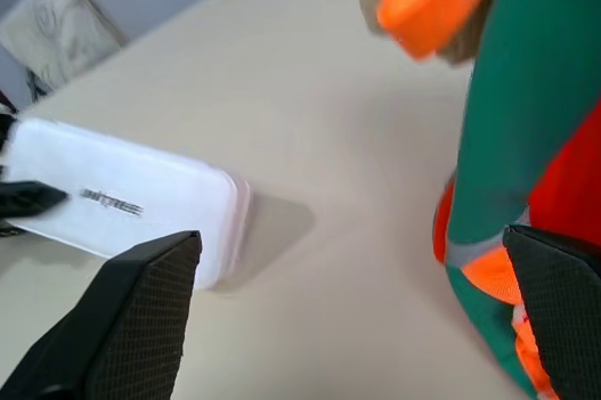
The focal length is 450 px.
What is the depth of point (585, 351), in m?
0.07
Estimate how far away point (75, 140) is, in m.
0.33
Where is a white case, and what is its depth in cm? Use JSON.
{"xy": [135, 194], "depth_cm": 31.6}
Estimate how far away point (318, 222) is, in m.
0.35
